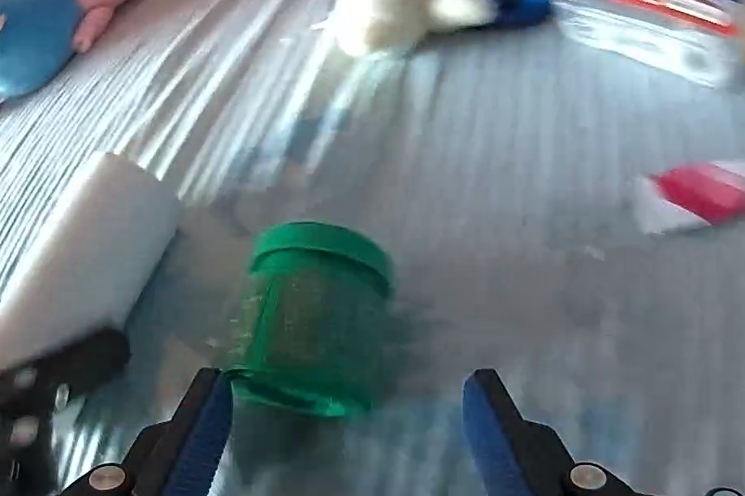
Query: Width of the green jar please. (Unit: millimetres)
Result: 38 mm.
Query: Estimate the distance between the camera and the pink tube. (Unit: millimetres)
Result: 129 mm.
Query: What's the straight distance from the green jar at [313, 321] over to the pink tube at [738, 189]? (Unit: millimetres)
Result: 143 mm.
